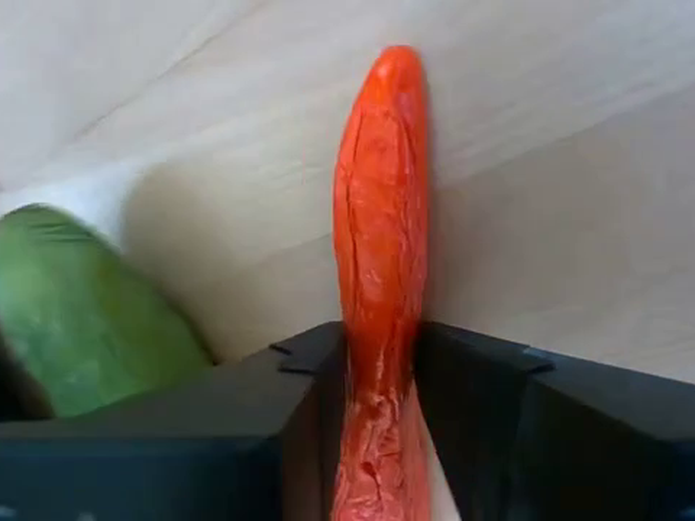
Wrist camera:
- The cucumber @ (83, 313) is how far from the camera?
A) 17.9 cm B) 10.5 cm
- B) 10.5 cm
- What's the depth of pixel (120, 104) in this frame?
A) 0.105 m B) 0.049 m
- A) 0.105 m
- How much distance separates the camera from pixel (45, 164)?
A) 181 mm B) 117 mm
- B) 117 mm
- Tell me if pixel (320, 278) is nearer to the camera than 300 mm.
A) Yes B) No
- A) Yes
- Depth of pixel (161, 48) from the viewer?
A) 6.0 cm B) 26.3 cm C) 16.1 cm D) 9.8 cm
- D) 9.8 cm
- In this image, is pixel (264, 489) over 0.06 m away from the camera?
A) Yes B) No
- B) No
